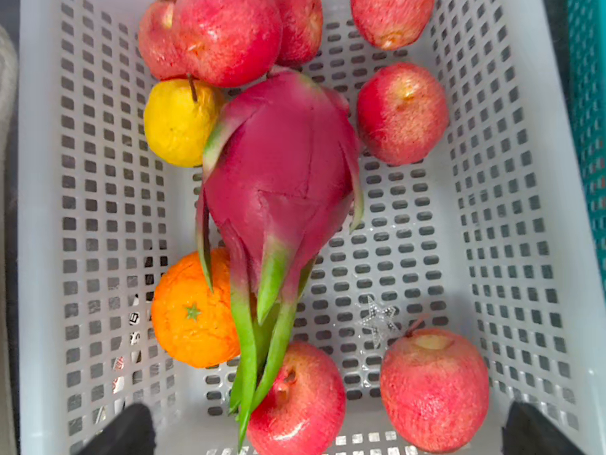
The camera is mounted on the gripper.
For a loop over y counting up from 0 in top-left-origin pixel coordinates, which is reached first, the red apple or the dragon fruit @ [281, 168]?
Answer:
the dragon fruit
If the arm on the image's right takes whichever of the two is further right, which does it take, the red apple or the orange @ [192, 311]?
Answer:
the red apple
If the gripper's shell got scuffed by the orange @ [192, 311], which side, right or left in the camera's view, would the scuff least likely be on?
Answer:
right
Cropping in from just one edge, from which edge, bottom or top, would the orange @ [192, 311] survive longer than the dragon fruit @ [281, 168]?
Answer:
top
